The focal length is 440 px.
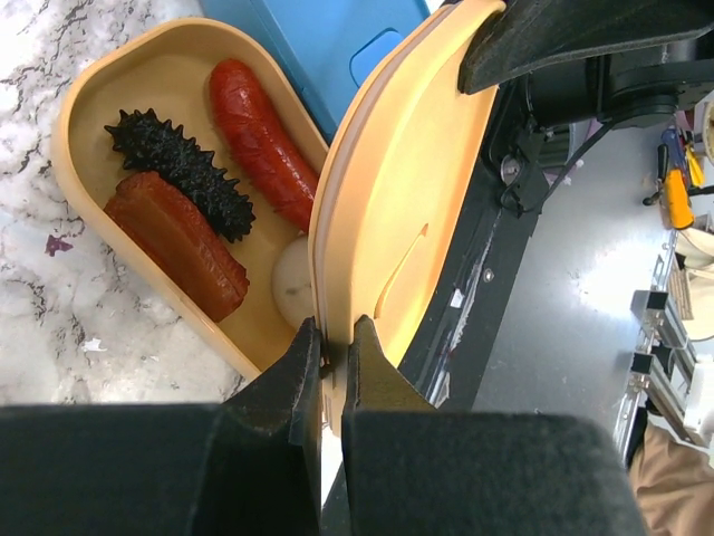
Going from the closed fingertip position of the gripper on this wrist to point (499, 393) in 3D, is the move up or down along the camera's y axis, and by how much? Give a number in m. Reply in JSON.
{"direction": "down", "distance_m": 0.097}

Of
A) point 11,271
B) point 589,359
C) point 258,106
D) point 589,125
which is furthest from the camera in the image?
point 589,359

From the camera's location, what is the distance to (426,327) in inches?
13.64

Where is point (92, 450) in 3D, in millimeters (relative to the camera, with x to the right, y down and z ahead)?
(-20, 13, 32)

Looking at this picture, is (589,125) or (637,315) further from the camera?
(637,315)

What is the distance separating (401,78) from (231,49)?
0.437ft

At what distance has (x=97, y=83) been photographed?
6.46 inches

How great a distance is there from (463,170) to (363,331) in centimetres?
8.8

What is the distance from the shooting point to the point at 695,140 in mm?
719

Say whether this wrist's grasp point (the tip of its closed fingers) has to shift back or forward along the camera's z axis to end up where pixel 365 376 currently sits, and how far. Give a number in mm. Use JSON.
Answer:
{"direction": "back", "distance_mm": 56}

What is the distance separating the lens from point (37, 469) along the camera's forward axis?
0.03m

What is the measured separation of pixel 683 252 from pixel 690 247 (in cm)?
2.1

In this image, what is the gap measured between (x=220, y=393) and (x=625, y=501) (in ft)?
0.76

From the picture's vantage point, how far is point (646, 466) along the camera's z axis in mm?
824

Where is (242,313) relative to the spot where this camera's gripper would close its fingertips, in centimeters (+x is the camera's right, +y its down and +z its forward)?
(-5.5, 0.2, 7.9)

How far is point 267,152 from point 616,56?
28.6 centimetres

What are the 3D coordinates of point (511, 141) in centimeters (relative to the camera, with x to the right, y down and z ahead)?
(13.8, -12.1, 39.8)

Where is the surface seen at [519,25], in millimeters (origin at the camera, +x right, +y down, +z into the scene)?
(43, -67, 117)

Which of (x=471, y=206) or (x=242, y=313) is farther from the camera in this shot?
(x=471, y=206)

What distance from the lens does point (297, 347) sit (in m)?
0.11

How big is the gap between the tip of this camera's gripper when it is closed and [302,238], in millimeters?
93

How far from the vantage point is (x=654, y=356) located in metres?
0.67

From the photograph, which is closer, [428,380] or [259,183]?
[259,183]

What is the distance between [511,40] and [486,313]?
0.30 m

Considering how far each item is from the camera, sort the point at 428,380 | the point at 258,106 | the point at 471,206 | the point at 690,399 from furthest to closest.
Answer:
the point at 690,399 → the point at 471,206 → the point at 428,380 → the point at 258,106

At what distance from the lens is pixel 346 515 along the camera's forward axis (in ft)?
0.99

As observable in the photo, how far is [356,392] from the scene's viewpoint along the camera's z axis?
0.278 feet
